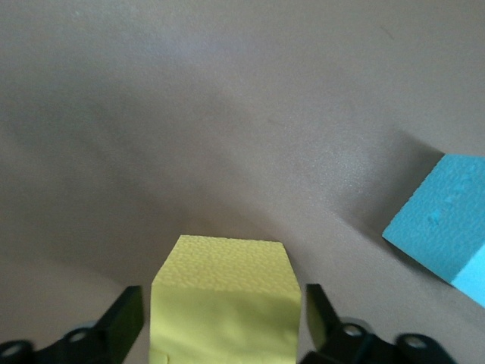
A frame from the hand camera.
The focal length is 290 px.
The light blue cube @ 438,227 gets reached by a sideways scan starting at the image centre if the scan goes which way, left or right?
(a) left (b) right
-> b
From the camera's view, does putting your hand on the right side of the yellow block @ 226,295 and pushing move the yellow block @ 226,295 toward the light blue cube @ 438,227?
(a) no (b) yes
-> a
